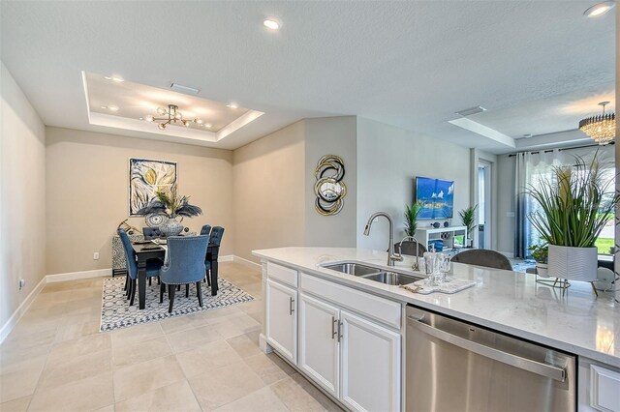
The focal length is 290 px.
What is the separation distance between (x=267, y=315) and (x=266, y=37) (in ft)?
7.72

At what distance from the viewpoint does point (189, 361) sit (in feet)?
7.98

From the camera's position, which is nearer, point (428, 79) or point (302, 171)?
point (428, 79)

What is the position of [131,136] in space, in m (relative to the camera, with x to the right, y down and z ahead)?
(-3.53, -1.37, 5.65)

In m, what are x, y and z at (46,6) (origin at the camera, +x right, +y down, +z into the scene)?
(-1.82, -1.38, 1.97)

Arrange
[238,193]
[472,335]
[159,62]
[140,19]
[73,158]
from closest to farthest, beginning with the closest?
[472,335], [140,19], [159,62], [73,158], [238,193]

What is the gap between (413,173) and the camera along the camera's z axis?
520 centimetres

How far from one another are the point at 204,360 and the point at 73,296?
9.96ft

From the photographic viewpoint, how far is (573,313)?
1.17m

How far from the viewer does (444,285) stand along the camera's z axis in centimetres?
155

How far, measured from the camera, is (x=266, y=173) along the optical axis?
5.50 metres

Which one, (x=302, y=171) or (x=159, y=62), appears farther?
(x=302, y=171)

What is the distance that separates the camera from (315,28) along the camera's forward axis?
2.19m

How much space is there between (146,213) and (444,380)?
17.6ft

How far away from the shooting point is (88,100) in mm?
4172

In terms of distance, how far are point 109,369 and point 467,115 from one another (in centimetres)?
517

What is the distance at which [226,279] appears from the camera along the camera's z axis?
5133mm

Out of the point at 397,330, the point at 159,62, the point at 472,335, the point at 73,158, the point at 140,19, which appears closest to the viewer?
the point at 472,335

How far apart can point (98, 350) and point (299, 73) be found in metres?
3.24

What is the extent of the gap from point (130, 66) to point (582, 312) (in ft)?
12.2

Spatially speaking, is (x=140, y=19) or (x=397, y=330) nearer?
(x=397, y=330)

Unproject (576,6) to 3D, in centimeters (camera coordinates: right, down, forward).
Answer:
(183, -137, 196)

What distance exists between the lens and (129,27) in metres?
2.18
